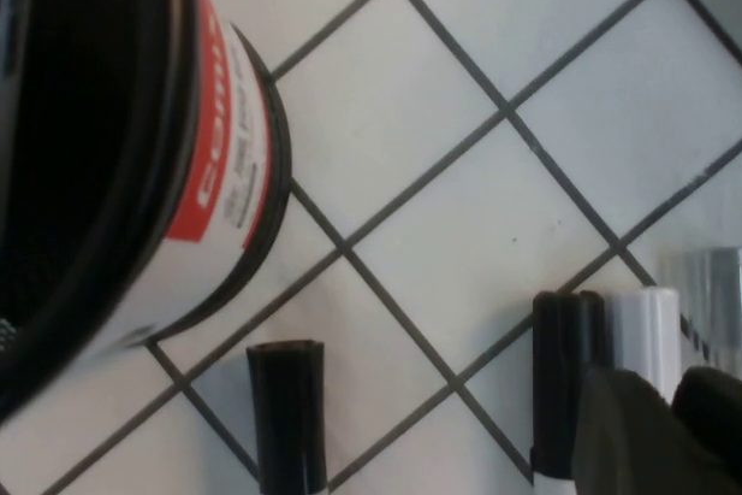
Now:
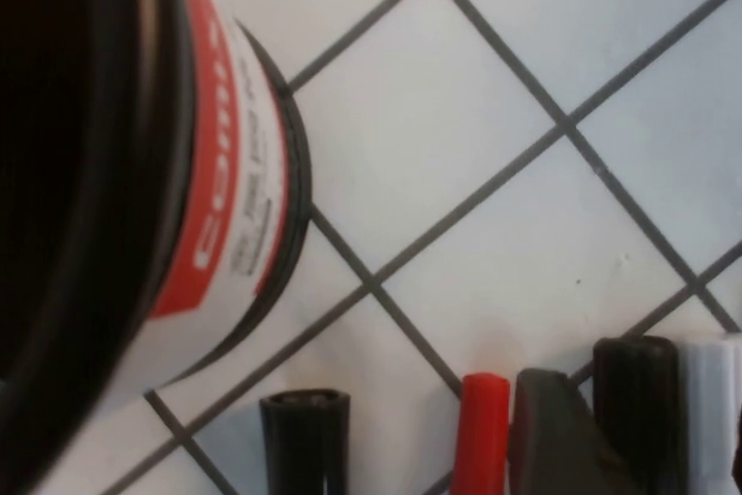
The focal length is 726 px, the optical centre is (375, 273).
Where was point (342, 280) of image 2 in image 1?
[318, 244]
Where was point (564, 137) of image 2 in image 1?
[505, 120]
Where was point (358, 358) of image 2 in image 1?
[333, 312]
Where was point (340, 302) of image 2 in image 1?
[316, 265]
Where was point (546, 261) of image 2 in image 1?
[492, 227]
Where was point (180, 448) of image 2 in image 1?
[180, 394]
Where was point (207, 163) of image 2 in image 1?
[207, 121]
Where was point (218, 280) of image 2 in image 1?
[214, 221]
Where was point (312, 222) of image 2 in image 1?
[292, 194]
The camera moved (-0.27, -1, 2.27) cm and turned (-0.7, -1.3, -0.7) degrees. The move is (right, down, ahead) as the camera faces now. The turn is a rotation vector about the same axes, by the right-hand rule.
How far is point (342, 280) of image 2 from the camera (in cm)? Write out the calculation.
In image 1: (318, 244)
Lens distortion: small
Corrected for the turn = (318, 244) rotated by (0.7, 1.3, 0.7) degrees = (335, 235)
Shift in y = 235 − 280 = -45 px
Pixels from centre = 235 − 273 = -38 px
Depth = (focal length × move down − pixels from centre × move ahead) / shift = (726 × (-1) − (-38) × 2.27) / (-45) = (-726 − (-86.26)) / (-45) = -639.74 / (-45) = 14.2 cm
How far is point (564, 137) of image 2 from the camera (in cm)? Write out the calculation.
In image 1: (505, 120)
Lens distortion: small
Corrected for the turn = (505, 120) rotated by (0.7, 1.3, 0.7) degrees = (524, 112)
Shift in x = 524 − 564 = -40 px
Pixels from centre = 524 − 375 = 149 px
Depth = (focal length × move right − pixels from centre × move ahead) / shift = (726 × (-0.27) − 149 × 2.27) / (-40) = (-196.02 − 338.23) / (-40) = -534.25 / (-40) = 13.4 cm
